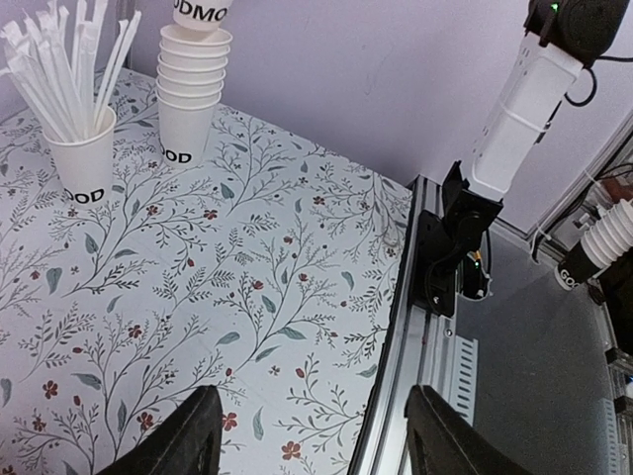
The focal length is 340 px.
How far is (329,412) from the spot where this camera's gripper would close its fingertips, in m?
0.236

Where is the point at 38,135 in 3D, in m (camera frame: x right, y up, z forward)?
(-0.446, 0.158, 0.403)

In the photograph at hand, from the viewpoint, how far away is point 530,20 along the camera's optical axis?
254mm

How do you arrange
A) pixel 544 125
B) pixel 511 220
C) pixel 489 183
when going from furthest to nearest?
pixel 511 220
pixel 489 183
pixel 544 125

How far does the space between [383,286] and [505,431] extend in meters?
0.254

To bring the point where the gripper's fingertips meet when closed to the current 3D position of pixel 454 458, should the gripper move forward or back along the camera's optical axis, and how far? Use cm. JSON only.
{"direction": "back", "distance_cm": 3.3}

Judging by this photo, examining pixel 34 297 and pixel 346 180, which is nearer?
pixel 34 297

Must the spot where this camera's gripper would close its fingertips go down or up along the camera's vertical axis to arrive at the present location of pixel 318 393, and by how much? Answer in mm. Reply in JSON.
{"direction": "down", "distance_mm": 106}

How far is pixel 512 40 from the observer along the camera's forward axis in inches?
16.84

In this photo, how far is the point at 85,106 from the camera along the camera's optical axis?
25.8cm

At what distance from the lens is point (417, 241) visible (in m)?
0.494

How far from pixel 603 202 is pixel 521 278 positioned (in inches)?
10.24

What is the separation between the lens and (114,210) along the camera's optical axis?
36.9cm

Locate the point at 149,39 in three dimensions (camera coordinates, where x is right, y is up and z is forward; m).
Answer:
(-0.367, 0.433, 0.609)

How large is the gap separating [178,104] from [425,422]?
40.1 centimetres

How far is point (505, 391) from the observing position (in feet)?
1.185

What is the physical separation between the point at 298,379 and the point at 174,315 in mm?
139

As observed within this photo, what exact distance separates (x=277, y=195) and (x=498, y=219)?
1.552 feet

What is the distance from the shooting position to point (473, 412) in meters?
0.331

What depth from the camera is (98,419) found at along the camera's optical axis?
22.0 cm

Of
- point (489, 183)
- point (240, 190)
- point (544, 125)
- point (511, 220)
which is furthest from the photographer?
point (511, 220)

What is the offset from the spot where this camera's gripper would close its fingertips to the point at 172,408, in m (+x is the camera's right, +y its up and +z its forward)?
(-0.125, -0.103, 0.159)

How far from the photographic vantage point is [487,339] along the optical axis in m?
0.412

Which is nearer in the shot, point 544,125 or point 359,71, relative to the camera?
point 544,125

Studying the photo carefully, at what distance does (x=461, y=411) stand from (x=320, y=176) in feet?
1.307

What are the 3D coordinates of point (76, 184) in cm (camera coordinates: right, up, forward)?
(-27.0, 5.5, 31.6)
